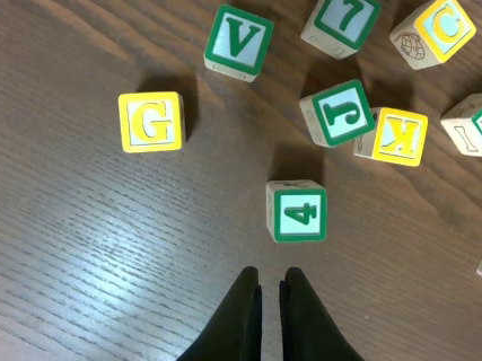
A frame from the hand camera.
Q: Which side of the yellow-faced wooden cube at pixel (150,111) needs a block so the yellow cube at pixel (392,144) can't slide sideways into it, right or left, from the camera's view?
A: Right.
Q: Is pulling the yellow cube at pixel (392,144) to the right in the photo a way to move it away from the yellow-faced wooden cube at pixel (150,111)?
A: Yes.
